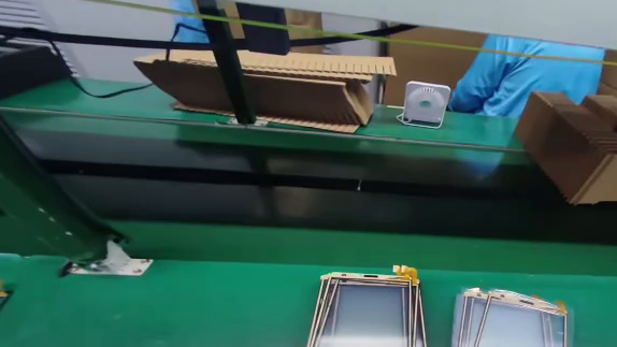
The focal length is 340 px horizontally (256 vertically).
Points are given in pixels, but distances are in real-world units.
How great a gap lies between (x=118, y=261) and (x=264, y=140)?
2.552 ft

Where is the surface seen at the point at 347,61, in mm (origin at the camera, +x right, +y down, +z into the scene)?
(124, -400, 1144)

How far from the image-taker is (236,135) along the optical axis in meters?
1.26

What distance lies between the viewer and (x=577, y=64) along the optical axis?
119.4 cm

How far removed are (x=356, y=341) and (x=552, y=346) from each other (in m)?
0.26

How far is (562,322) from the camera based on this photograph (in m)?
0.36

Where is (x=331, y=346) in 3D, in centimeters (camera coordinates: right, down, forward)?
(1.6, 26.5, 36.2)

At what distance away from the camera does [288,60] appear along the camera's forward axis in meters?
1.14

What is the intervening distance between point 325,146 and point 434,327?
994mm

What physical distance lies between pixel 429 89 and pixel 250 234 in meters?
0.78

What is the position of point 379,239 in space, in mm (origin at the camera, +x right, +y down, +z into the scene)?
(139, 175, 699)

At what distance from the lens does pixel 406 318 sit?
389mm

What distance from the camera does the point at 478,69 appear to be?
1.36 meters

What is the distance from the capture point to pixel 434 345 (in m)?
0.37

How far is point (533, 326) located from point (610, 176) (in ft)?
1.74

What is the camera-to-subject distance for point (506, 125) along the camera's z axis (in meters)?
1.36

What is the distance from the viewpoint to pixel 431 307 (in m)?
0.43
